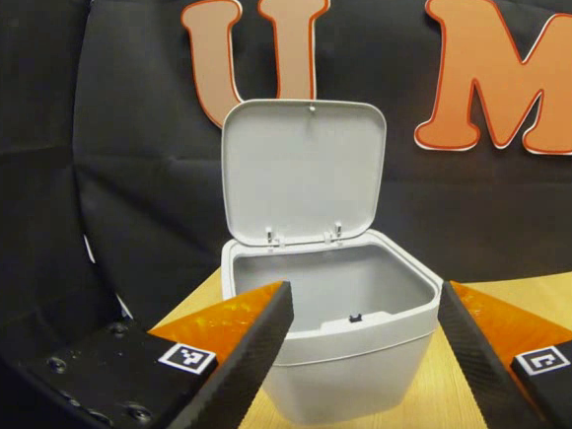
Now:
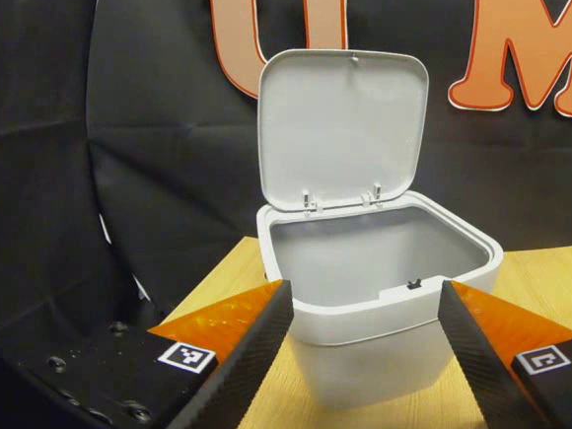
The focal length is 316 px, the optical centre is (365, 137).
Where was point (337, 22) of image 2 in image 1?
[306, 65]
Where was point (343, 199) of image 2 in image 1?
[305, 237]
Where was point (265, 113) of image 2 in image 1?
[229, 158]
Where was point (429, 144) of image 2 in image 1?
[393, 184]
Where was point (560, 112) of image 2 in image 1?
[528, 150]
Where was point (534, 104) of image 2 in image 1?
[501, 142]
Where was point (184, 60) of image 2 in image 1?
[165, 94]
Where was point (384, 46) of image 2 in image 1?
[348, 90]
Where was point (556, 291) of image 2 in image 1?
hidden
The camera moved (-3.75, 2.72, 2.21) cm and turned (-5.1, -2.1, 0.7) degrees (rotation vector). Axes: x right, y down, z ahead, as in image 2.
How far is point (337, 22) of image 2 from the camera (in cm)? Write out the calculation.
Same point in image 1: (306, 65)
Lens distortion: too large to triangulate
Depth by eye ≈ 48.1 cm
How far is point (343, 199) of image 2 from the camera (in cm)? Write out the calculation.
Same point in image 1: (305, 237)
Lens distortion: too large to triangulate
Depth by eye ≈ 40.4 cm
